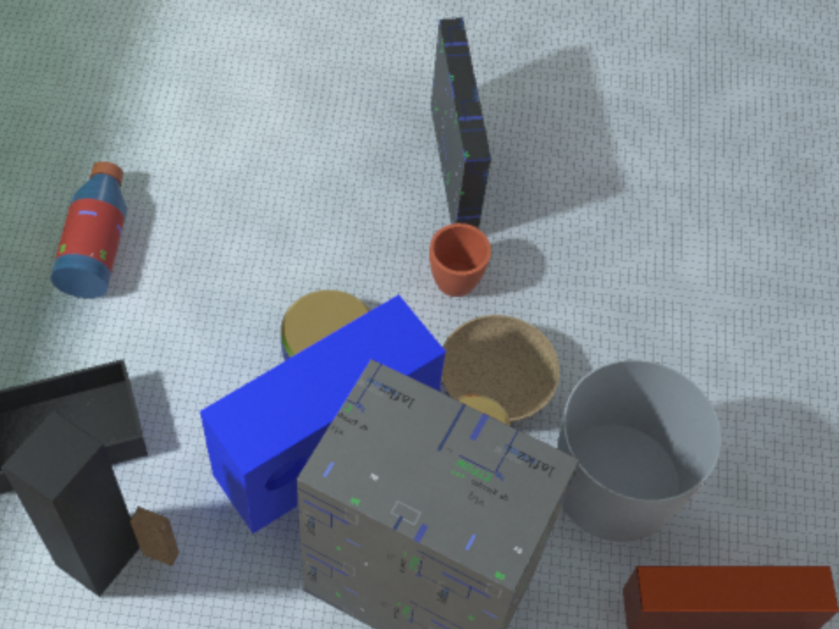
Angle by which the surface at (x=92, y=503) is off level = 90 deg
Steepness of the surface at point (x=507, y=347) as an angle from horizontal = 35 deg
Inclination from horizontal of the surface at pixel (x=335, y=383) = 0 deg
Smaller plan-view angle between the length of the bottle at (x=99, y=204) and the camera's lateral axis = 85 deg
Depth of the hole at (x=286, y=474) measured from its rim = 9mm
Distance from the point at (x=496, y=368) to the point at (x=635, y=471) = 151mm
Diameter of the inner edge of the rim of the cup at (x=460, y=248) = 48mm
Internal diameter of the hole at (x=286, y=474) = 40mm
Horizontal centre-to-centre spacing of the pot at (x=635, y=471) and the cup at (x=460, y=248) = 240mm
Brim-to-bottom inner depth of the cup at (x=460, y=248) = 48mm
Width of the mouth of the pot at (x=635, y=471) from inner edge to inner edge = 119mm
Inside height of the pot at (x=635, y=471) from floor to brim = 101mm
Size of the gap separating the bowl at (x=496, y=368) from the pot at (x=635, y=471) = 28mm
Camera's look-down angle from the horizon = 59 deg
